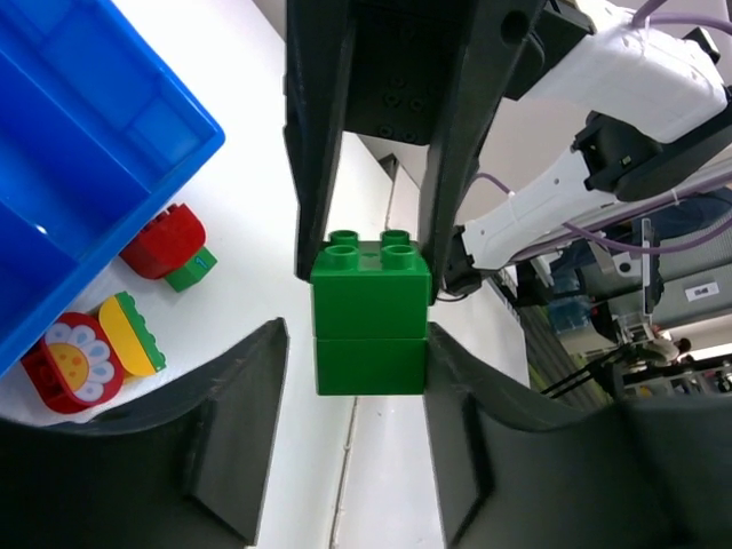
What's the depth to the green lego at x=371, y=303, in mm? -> 122mm
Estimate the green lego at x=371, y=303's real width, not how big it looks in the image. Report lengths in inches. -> 1.2in
